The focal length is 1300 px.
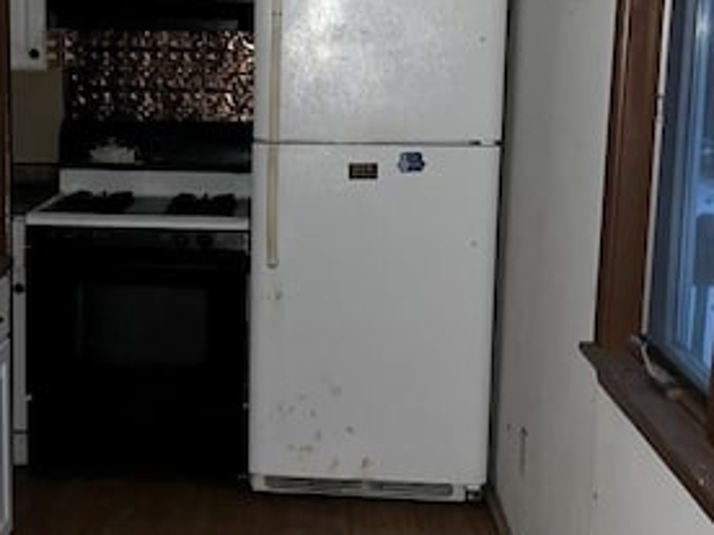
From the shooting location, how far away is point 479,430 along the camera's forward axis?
4.10m

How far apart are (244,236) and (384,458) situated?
818 mm

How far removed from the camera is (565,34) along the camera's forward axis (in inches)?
127

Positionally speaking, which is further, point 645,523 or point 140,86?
point 140,86

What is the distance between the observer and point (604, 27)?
2.78 m

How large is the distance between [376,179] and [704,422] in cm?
187

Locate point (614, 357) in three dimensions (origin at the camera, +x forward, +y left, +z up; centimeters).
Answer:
(262, -49, -17)

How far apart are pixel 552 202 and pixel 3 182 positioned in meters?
1.47

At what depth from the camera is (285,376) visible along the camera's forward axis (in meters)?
4.05

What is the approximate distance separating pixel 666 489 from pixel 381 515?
1.93 m

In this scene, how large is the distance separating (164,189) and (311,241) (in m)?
0.85

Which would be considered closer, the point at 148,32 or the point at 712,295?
the point at 712,295

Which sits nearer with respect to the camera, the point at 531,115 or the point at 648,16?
the point at 648,16

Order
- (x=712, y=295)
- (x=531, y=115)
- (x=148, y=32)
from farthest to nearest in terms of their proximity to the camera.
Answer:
(x=148, y=32)
(x=531, y=115)
(x=712, y=295)

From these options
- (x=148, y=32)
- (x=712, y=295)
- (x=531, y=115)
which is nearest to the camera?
(x=712, y=295)

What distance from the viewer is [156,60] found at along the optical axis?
4.54 m

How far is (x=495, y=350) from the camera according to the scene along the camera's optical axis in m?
4.19

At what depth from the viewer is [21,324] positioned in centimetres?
411

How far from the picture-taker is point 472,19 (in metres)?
3.86

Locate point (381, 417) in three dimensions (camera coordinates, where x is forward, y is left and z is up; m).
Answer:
(4.09, -0.07, -0.46)

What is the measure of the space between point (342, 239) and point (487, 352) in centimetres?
56

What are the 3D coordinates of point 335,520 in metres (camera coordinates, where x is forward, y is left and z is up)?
(4.03, 0.07, -0.78)

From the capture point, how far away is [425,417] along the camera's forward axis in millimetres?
4091
